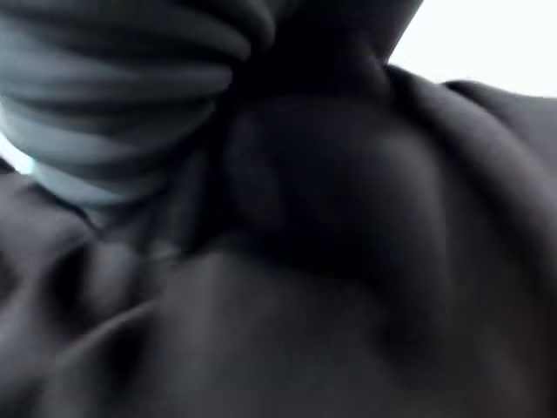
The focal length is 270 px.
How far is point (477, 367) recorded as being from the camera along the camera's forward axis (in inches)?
2.57

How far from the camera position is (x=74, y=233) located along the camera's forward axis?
7.0cm

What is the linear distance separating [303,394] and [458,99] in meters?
0.076

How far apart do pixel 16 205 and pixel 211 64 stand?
8.8 centimetres

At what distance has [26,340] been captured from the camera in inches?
2.49

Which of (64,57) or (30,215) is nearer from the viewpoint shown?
(64,57)

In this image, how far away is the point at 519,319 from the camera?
0.074m

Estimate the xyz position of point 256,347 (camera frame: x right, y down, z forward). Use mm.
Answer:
(-2, 31, 67)

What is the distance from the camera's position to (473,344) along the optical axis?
7.0 centimetres

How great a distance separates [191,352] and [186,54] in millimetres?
67

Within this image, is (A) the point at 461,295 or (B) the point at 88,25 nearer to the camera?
(B) the point at 88,25

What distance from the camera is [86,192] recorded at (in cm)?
6.5

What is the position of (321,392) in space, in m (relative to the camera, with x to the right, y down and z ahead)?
(0.013, 0.039, 0.064)

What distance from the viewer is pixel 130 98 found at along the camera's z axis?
0.067 m

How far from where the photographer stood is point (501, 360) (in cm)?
6.7

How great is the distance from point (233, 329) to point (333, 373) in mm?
26

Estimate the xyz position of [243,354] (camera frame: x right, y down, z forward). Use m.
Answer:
(-0.005, 0.032, 0.066)

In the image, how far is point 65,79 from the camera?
61 millimetres

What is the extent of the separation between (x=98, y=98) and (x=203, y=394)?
0.239ft

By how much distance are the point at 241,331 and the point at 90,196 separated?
0.049m

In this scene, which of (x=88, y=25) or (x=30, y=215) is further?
(x=30, y=215)
